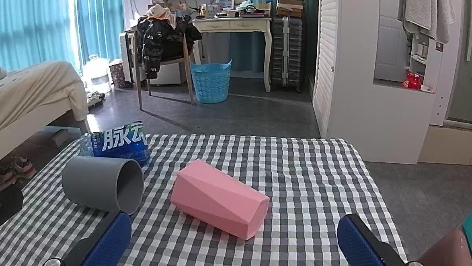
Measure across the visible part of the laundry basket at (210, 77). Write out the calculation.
Actual size ≈ 29.5 cm
Edges: (193, 84), (228, 81)
Apparent size = √((228 - 193)² + (84 - 81)²) = 35 px
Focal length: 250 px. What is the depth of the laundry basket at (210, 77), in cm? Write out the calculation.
Distance from the camera = focal length × actual size / apparent size = 250 × 29.5 / 35 = 210.7 cm
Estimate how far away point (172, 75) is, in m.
2.524
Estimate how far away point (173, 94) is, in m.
2.345
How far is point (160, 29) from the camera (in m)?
1.561
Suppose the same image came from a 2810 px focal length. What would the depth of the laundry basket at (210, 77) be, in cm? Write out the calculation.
Distance from the camera = focal length × actual size / apparent size = 2810 × 29.5 / 35 = 2368.4 cm
